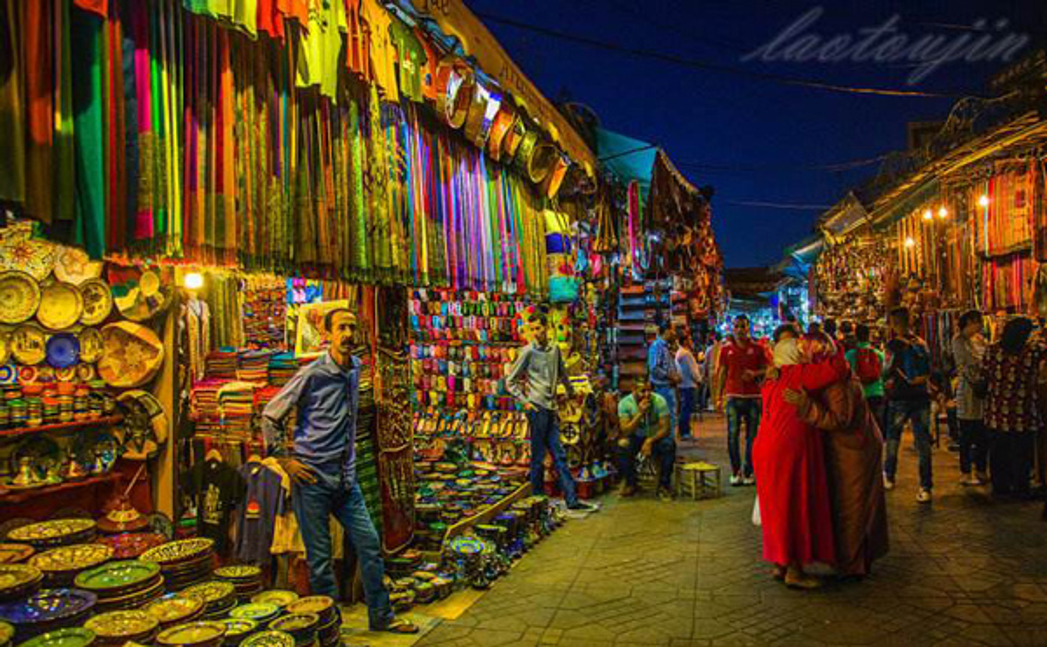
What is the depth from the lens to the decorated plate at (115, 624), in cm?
276.6
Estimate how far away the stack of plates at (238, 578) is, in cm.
369.5
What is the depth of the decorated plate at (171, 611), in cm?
304.5
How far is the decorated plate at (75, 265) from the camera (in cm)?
464.5
